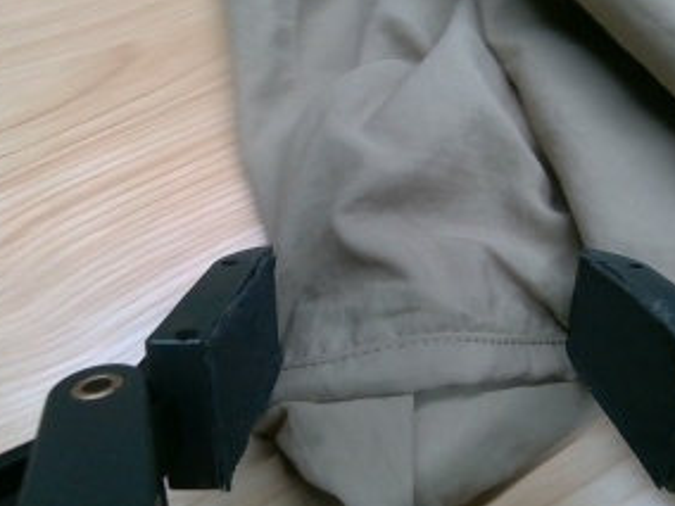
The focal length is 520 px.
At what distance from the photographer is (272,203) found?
0.107 meters

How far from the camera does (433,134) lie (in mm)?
107

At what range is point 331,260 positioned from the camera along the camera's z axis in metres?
0.099

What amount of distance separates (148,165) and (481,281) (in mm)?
84

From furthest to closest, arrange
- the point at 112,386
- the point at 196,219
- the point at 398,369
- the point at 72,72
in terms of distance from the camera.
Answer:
the point at 72,72, the point at 196,219, the point at 398,369, the point at 112,386

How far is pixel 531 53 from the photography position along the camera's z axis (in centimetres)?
12.7

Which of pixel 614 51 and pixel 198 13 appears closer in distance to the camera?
pixel 614 51

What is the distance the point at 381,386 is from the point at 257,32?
0.310 feet

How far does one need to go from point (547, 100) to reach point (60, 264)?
0.116 meters

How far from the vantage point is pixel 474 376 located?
0.088 meters

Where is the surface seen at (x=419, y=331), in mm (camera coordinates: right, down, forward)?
(15, 14, 92)

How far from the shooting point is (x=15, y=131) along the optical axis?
0.439ft

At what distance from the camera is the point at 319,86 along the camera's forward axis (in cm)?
12.6

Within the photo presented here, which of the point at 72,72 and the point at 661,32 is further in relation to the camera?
the point at 72,72

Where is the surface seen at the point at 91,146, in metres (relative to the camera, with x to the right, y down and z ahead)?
(-0.060, -0.026, 0.132)

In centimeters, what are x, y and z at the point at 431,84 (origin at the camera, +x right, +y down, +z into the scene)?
(2.1, -3.8, 11.6)

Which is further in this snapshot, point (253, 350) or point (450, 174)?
point (450, 174)

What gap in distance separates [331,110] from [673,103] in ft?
0.277

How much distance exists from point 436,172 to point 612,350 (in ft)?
0.155

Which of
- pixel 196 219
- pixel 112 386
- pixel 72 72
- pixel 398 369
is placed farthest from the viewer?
pixel 72 72

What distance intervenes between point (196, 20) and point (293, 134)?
0.062 m

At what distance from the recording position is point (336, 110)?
0.113 metres

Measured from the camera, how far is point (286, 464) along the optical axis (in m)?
0.088
